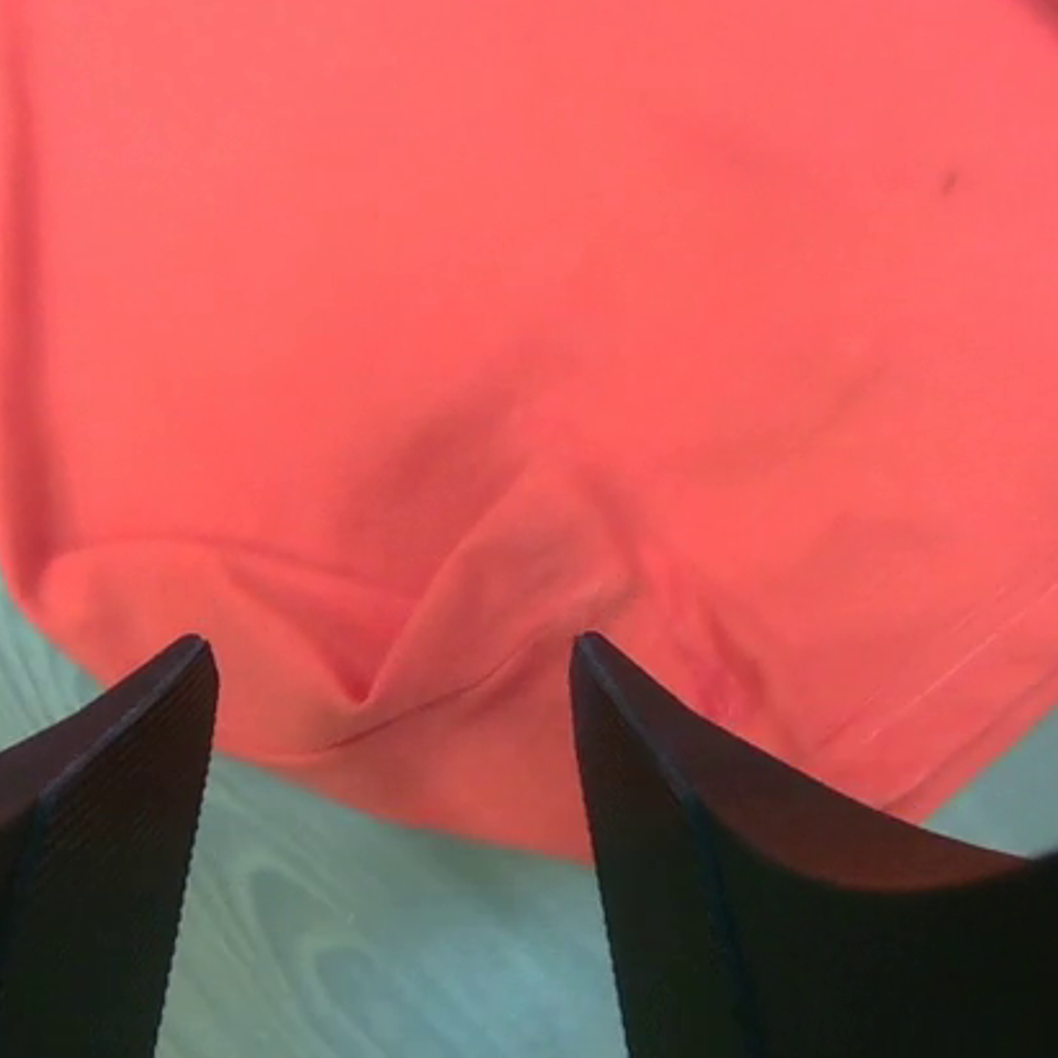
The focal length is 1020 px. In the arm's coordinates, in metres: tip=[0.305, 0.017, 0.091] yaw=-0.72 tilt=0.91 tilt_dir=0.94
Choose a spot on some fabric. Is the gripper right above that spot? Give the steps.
Fabric: pixel (387, 299)
Going straight down, the gripper lands at: (443, 626)
Error right in the picture ≈ -0.011 m
Error up in the picture ≈ 0.073 m
Picture right, in the arm's axes = (cos(yaw), sin(yaw)) = (cos(-0.72), sin(-0.72)) = (0.752, -0.659)
Picture up, in the arm's axes = (-sin(yaw), cos(yaw)) = (0.659, 0.752)
Move = error right × picture right + error up × picture up = -0.011 × (0.752, -0.659) + 0.073 × (0.659, 0.752) = (0.040, 0.062) m
Target = tip + move = (0.305, 0.017) + (0.040, 0.062) = (0.345, 0.079) m
Distance to move = √(0.040² + 0.062²) = 0.074 m
Lined up (within 0.02 m)? 0.074 ≥ 0.02, so no
